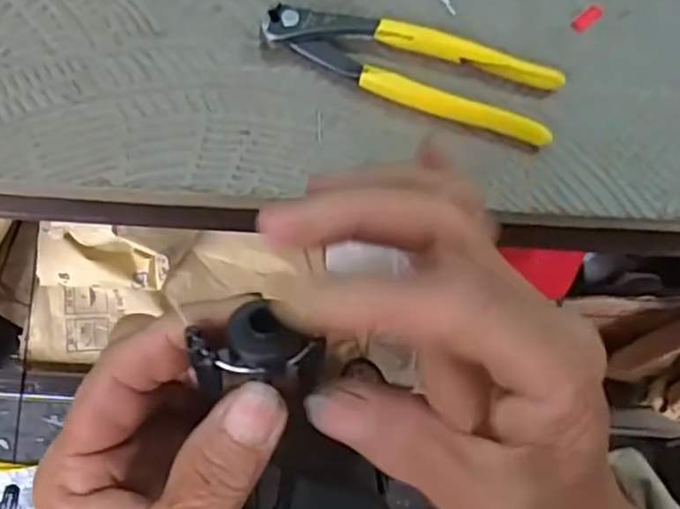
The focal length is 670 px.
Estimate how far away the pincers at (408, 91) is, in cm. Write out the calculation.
Edge pixels: (262, 37), (552, 133)
Actual span ≈ 16.6 cm
Apparent span = sqrt((552 - 262)^2 + (133 - 37)^2) = 305 px
Depth = focal length * actual span / apparent span = 670 * 16.6 / 305 = 36.5 cm
